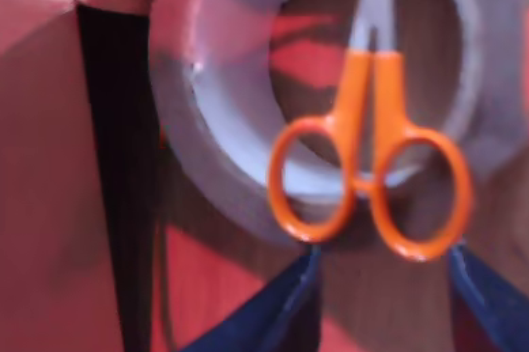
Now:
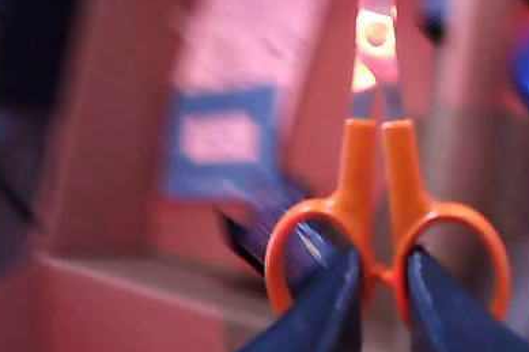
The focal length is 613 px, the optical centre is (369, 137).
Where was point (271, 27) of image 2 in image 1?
out of view
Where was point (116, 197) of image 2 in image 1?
out of view
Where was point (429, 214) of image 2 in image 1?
moved
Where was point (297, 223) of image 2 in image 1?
moved
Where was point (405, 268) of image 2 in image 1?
on the gripper
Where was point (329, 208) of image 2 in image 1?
moved
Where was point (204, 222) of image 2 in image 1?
out of view
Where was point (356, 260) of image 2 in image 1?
on the gripper
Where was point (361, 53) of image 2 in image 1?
moved
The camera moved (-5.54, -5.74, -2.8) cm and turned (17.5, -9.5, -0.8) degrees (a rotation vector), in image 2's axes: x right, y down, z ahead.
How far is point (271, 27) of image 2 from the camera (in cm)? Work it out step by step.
Match in image 1: out of view, so can't triangulate
Depth by eye: about 33.3 cm
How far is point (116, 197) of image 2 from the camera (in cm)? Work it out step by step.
Match in image 1: out of view, so can't triangulate
Depth by eye: about 33.3 cm
